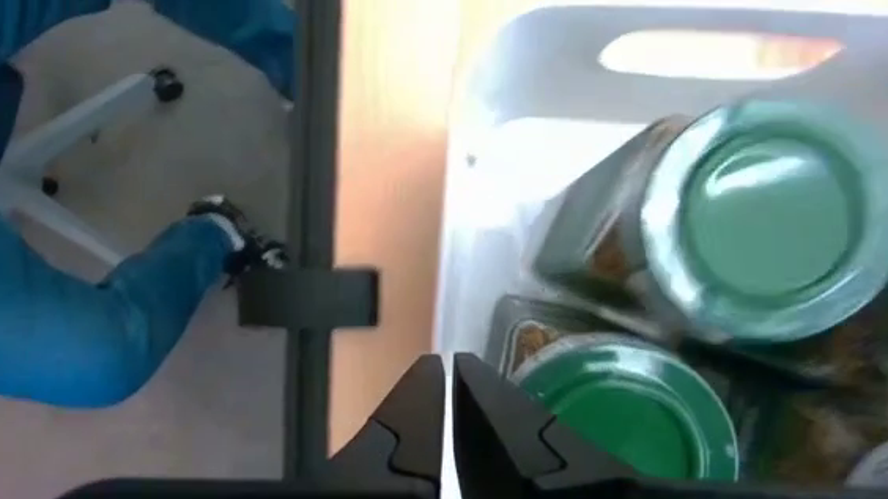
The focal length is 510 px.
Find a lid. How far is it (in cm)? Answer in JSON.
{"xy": [622, 392], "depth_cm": 10.1}
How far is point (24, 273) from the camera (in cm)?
53.3
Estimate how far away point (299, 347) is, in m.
0.21
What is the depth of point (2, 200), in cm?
88.8
